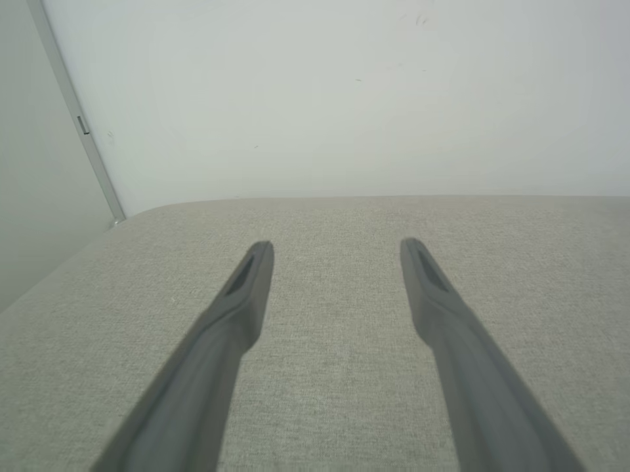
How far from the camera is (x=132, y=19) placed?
1.942 ft

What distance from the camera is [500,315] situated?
25.3cm

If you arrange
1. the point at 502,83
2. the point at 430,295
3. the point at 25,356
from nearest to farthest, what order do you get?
the point at 430,295 < the point at 25,356 < the point at 502,83

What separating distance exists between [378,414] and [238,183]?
61.2cm

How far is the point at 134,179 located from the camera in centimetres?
76.6

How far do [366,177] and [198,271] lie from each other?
42.4 cm

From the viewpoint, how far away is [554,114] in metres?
0.551

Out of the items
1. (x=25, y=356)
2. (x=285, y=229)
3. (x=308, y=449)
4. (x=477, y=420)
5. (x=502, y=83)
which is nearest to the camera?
(x=477, y=420)

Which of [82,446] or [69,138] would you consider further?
[69,138]

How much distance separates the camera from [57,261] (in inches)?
25.84

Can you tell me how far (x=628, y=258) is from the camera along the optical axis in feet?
0.961

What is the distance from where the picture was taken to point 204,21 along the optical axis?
1.891 feet

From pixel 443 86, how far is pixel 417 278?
59.5 centimetres

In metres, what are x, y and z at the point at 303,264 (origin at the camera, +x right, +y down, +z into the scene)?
(-0.011, 0.030, 0.343)

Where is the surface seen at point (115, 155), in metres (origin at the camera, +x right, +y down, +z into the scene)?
(-0.432, -0.176, 0.742)

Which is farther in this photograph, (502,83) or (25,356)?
(502,83)

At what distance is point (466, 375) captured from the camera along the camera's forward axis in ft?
0.201

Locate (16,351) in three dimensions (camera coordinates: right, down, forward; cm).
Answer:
(-25.4, 9.9, 29.5)

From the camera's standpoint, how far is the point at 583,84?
0.517 meters

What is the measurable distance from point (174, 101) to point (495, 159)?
65.3 cm

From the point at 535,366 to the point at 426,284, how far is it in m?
0.199

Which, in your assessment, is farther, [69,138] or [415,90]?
[69,138]

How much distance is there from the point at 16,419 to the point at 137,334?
9.0cm
